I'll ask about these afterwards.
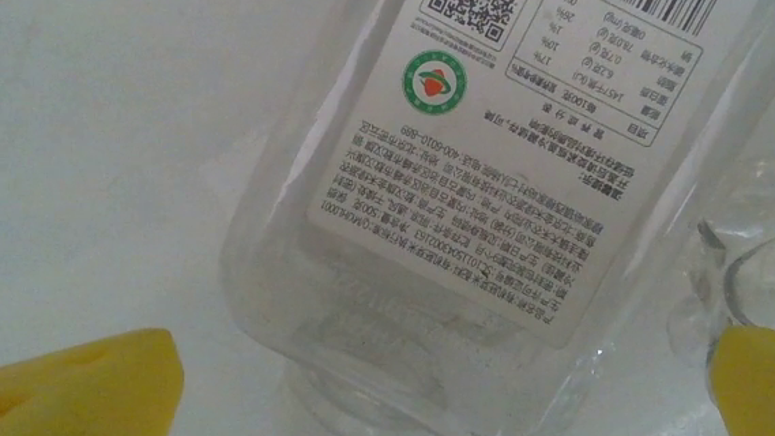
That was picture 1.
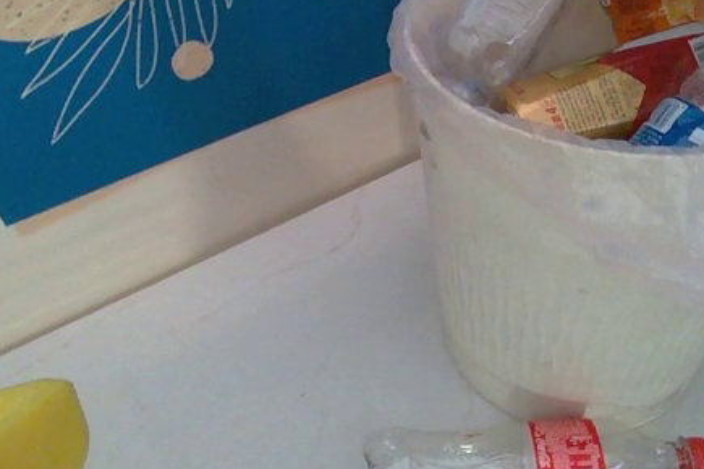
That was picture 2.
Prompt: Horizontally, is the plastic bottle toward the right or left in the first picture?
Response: Right

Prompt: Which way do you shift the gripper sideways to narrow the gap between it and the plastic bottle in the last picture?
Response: Right

